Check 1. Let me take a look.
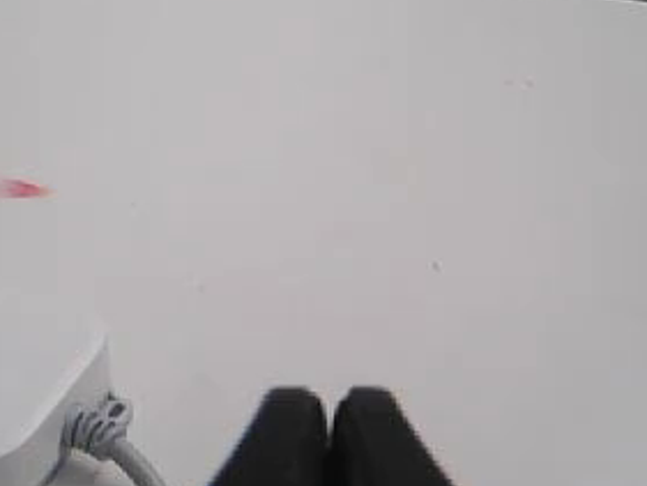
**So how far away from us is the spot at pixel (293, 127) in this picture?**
20.6 inches

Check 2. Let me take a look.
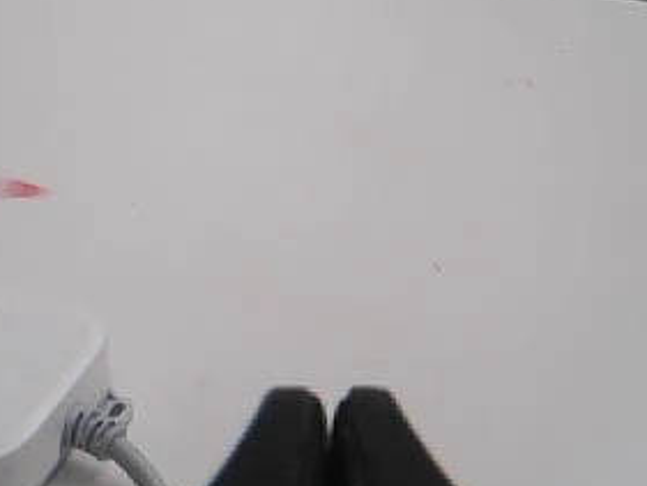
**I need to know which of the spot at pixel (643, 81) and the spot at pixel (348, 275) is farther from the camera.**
the spot at pixel (643, 81)

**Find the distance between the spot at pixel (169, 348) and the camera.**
15.6 inches

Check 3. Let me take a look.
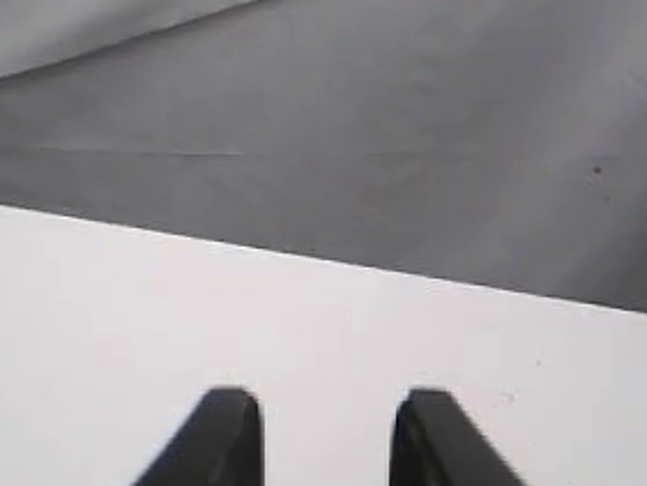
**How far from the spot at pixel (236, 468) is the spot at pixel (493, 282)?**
50.0 inches

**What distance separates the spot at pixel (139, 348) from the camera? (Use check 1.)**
15.5 inches

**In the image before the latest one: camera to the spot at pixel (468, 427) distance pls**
14.8 inches

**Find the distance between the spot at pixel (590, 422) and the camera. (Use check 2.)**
15.1 inches

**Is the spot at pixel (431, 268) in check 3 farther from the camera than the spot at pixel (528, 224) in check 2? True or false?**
true

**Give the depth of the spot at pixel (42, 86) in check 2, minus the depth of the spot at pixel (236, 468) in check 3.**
17.3 inches

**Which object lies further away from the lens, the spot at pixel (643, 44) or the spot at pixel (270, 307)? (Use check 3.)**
the spot at pixel (643, 44)

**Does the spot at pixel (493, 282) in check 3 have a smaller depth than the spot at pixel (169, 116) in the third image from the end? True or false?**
false

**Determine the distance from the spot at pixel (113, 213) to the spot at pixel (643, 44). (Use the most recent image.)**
25.3 inches

